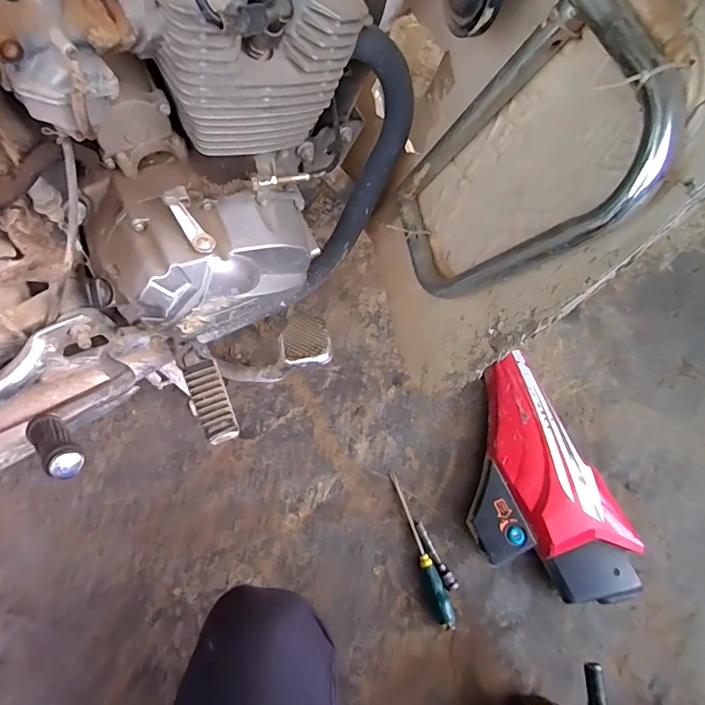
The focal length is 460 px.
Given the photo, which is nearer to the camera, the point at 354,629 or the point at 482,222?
the point at 482,222

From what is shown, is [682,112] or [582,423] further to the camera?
[582,423]

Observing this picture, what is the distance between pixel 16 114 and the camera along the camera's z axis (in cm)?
35.8

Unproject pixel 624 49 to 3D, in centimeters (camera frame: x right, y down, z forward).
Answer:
(18.6, -20.8, 31.4)

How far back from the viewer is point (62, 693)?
0.678m

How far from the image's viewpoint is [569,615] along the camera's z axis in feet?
2.494

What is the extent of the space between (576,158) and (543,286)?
10.7 centimetres

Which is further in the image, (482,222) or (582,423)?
(582,423)

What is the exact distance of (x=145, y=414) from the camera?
834 millimetres

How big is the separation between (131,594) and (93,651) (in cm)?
8.8

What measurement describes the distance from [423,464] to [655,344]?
1.767 feet

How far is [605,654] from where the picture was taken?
2.463ft

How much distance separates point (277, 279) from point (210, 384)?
0.138 meters

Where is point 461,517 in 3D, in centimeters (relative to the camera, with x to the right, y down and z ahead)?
(18.6, 28.1, 78.2)

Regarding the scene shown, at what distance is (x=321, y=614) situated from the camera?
2.416 feet

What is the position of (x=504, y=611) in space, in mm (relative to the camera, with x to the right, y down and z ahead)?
(254, 431, 761)

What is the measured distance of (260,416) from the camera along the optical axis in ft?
2.777

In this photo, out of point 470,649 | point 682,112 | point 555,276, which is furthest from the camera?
point 470,649

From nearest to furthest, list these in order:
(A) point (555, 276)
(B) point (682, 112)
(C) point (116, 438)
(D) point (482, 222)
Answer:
1. (B) point (682, 112)
2. (A) point (555, 276)
3. (D) point (482, 222)
4. (C) point (116, 438)

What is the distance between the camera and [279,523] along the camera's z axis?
0.781m

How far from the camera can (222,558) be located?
2.496 ft

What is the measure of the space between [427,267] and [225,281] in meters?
0.231

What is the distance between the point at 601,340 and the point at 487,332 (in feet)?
1.855
